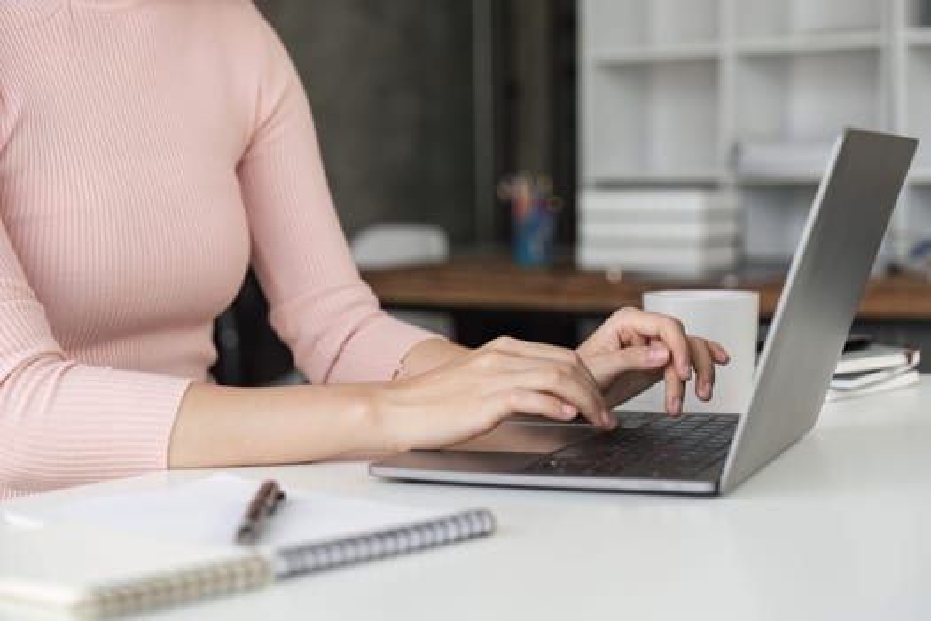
> In terms of depth, which comes first from the camera: point (208, 226) or the silver laptop lid?
Going with the silver laptop lid.
> I need the actual distance from the laptop keyboard at (646, 448) to the laptop at (774, 380), not the on-screen one. Answer in cm.
About 12 centimetres, straight-line.
> Which of these two is further from the camera: point (116, 233), the laptop keyboard?
The more distant is point (116, 233).
> Now determine: the white mug or the laptop, which is farther from the camera?
That would be the white mug.
> Determine whether point (75, 151) is located at a distance greater than 400 centimetres from the camera. (Y/N)
N
> How much is the distance from the silver laptop lid at (820, 297) to the white mug at (720, 329)? Answer in cm.
approx 23 centimetres
> Taking depth into account, what's the distance between point (807, 526) and point (75, 151)? Answer in cm.
Looks like 70 centimetres.
